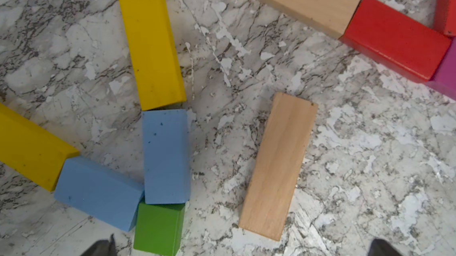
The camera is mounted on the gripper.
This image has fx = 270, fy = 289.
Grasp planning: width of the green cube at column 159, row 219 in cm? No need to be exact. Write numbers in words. Three centimetres.
